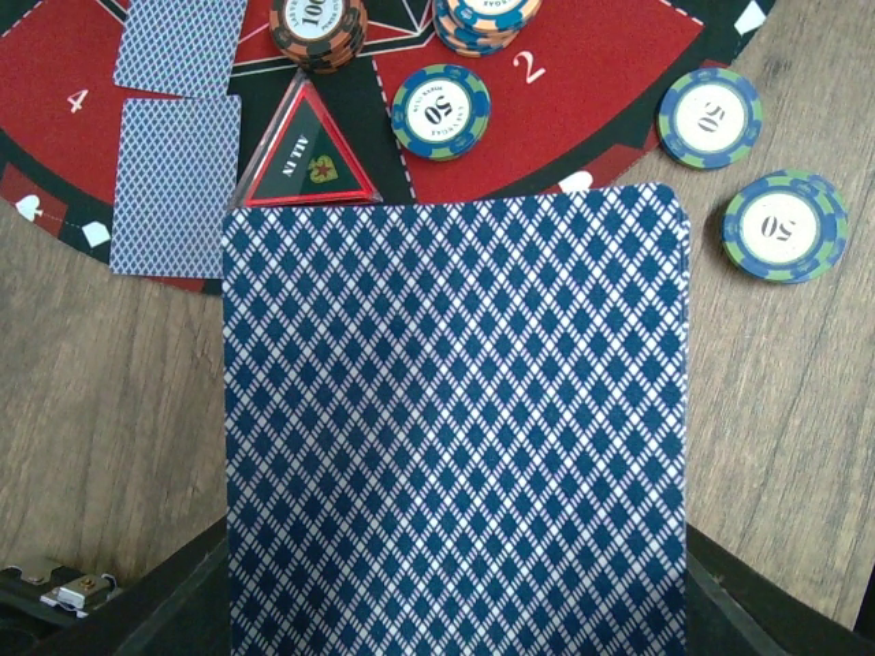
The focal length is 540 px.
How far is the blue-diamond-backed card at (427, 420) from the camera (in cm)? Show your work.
True span ≈ 5.9 cm
Endpoints: (227, 420), (684, 420)
Apparent span = 684 - 227 = 457 px
Distance from the camera = focal length * true span / apparent span = 540 * 5.9 / 457 = 7.0 cm
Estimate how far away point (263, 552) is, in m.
0.071
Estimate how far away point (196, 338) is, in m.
0.249
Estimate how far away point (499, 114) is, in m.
0.227
